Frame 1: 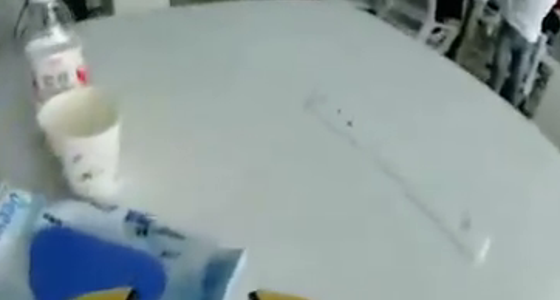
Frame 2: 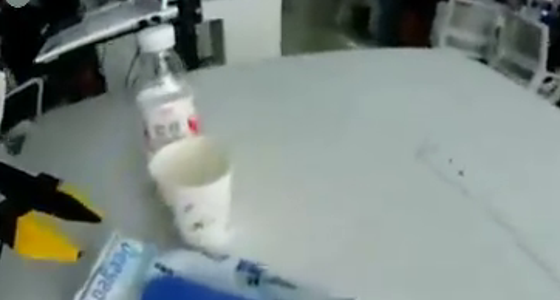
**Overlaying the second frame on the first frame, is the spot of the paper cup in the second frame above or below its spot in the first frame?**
below

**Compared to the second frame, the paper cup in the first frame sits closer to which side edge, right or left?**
left

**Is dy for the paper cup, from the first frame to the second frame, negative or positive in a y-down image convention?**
positive

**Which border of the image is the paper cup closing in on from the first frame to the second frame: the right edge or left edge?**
right edge

